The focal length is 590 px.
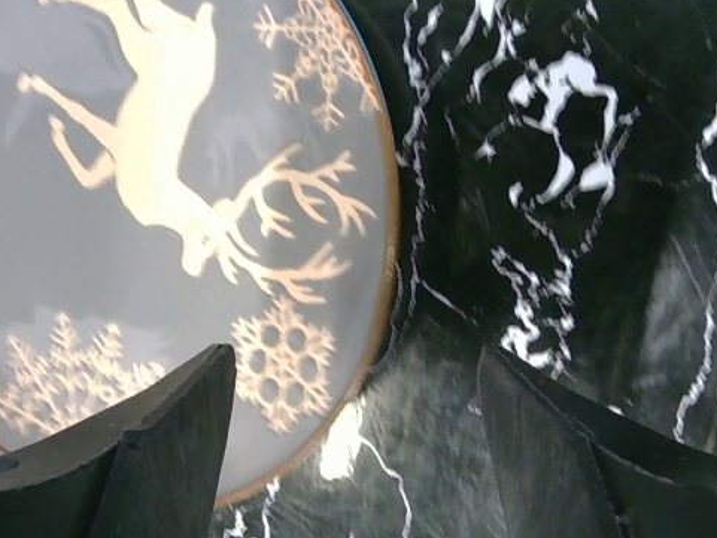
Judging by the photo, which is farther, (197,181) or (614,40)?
(197,181)

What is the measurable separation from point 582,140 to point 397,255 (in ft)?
0.221

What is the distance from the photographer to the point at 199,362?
12.8cm

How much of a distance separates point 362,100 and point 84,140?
0.103m

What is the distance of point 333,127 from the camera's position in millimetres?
179

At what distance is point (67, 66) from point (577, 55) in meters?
0.167

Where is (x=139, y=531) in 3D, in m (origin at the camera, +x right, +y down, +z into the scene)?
(-0.032, 0.039, 0.085)

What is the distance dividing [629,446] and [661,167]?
0.113 m

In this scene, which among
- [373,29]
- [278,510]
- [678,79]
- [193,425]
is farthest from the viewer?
[278,510]

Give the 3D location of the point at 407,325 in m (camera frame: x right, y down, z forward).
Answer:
(0.017, 0.019, 0.199)

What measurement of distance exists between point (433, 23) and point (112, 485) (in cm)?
16.0

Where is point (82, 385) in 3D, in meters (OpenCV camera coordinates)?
(-0.105, 0.044, 0.221)

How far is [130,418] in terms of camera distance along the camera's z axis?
0.311 feet

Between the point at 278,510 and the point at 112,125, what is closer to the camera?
the point at 112,125

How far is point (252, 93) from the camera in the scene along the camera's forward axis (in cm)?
18.6

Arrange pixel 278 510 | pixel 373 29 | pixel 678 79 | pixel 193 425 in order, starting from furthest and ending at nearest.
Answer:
pixel 278 510
pixel 373 29
pixel 678 79
pixel 193 425

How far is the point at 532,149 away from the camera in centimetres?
17.8

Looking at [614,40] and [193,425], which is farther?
[614,40]

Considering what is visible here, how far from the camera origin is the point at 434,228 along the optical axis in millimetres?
191

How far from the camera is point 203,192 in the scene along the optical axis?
19.4cm

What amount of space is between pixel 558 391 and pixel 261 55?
0.135 metres

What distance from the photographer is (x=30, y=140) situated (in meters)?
0.216

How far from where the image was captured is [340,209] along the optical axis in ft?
0.588
